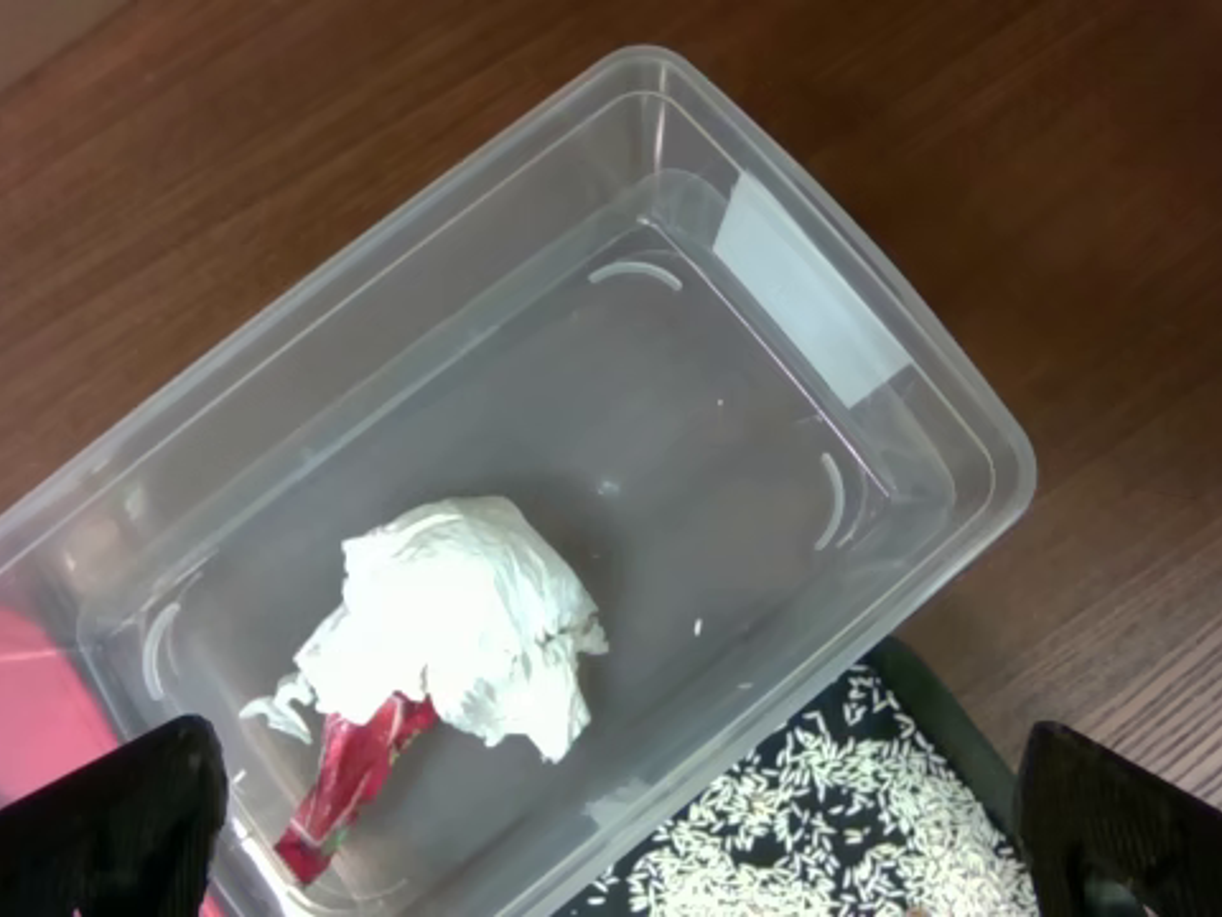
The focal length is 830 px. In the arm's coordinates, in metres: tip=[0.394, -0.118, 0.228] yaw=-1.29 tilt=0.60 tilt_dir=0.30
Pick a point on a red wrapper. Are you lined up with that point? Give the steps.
Red wrapper: pixel (362, 747)
Spot straight below the gripper: (630, 647)
Error right in the image ≈ -0.098 m
Error up in the image ≈ -0.035 m
Image right, in the arm's axes = (cos(yaw), sin(yaw)) = (cos(-1.29), sin(-1.29)) = (0.277, -0.961)
Image up, in the arm's axes = (-sin(yaw), cos(yaw)) = (0.961, 0.277)
Move = error right × image right + error up × image up = -0.098 × (0.277, -0.961) + (-0.035) × (0.961, 0.277) = (-0.061, 0.084) m
Goal = tip + move = (0.394, -0.118) + (-0.061, 0.084) = (0.333, -0.034) m
Length of the move = √((-0.061)² + 0.084²) = 0.104 m
Lined up (within 0.02 m)? 0.104 ≥ 0.02, so no
